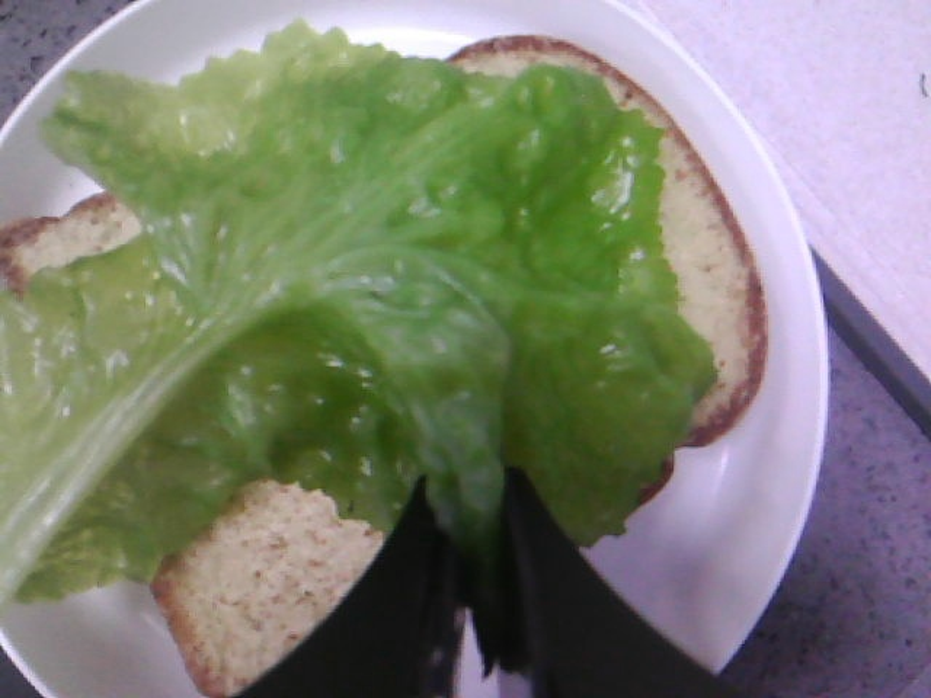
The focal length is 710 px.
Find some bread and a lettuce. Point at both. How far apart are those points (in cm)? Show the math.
Bread: at (250, 588), depth ≈ 13.9 cm
Lettuce: at (396, 275), depth ≈ 11.3 cm
Difference in the image plane ≈ 6.6 cm
Depth difference = 13.9 - 11.3 = 2.6 cm
Total distance = sqrt(difference in the image plane^2 + depth difference^2) = sqrt(6.6^2 + 2.6^2) = 7.1 cm
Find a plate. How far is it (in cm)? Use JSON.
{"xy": [700, 560], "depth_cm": 15.6}
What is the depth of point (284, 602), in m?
0.139
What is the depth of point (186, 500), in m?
0.126
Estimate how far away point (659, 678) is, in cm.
6.3
